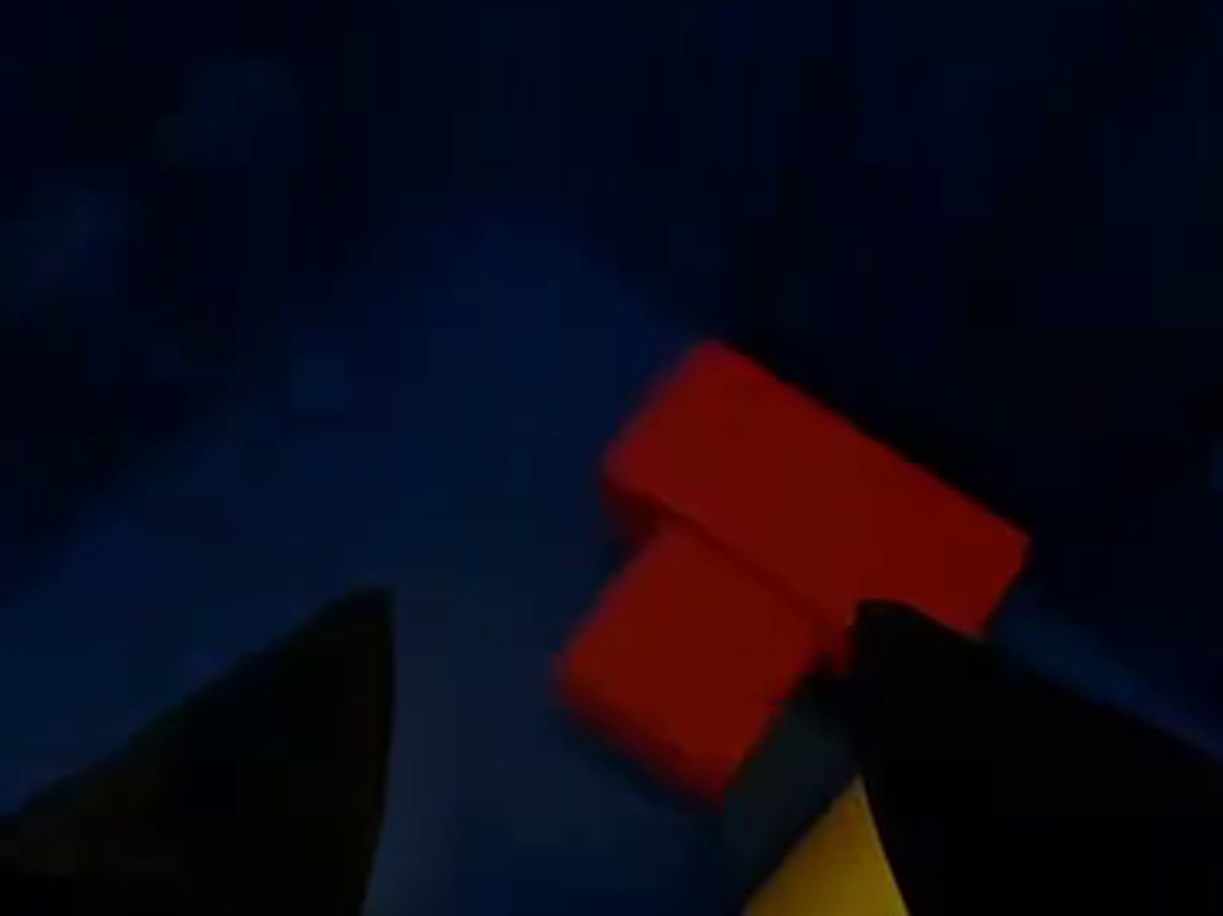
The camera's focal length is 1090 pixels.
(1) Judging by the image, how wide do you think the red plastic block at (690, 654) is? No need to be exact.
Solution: 3 cm.
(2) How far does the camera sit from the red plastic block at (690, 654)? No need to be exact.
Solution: 16 cm.
